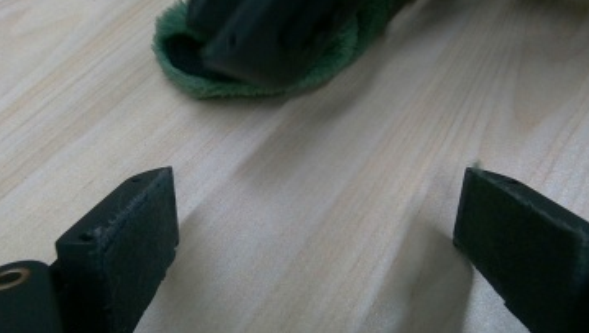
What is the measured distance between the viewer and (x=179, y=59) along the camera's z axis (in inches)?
4.75

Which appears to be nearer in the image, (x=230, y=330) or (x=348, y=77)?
(x=230, y=330)

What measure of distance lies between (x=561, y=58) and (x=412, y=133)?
0.073 m

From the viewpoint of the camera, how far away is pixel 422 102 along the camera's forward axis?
0.418 feet

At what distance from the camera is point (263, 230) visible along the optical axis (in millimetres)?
105

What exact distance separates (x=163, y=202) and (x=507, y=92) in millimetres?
123

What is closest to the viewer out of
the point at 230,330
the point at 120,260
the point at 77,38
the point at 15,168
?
the point at 120,260

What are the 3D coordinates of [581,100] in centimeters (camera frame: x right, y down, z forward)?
(10.3, -2.4, 12.9)

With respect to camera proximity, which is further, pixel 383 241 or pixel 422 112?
pixel 422 112

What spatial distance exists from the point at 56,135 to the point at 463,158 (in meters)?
0.136

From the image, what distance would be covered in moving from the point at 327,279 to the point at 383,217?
25 millimetres

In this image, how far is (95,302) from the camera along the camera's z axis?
5.7 cm

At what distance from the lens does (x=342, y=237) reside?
4.11 inches

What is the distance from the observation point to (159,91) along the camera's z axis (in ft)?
0.419

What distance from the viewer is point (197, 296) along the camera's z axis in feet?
0.314

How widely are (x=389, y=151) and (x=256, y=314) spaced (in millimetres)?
65

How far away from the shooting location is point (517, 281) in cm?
7.4

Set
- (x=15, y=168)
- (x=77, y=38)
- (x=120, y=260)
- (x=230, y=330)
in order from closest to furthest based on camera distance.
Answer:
(x=120, y=260)
(x=230, y=330)
(x=15, y=168)
(x=77, y=38)

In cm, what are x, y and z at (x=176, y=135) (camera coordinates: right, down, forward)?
(-4.0, -1.0, 11.9)

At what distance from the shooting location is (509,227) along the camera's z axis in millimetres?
74

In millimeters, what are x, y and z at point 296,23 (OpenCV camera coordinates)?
(0, -35, 86)

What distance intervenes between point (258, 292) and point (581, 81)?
0.139m

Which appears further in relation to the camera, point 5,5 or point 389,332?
point 5,5
